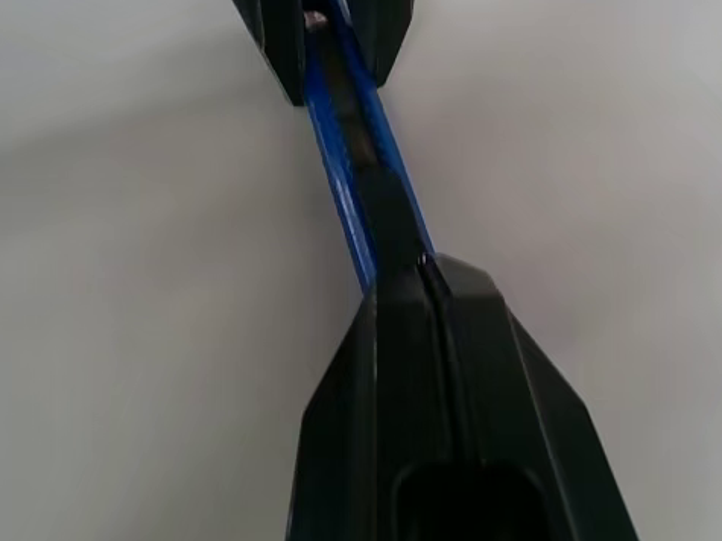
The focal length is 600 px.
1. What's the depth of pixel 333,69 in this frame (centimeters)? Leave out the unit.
12.6
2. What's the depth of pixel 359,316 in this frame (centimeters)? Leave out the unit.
7.4
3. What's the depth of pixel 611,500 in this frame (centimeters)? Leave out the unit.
5.7
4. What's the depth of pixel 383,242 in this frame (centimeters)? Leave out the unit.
9.2
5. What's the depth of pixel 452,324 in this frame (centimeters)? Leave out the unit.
6.8
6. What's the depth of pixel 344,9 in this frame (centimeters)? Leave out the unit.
13.1
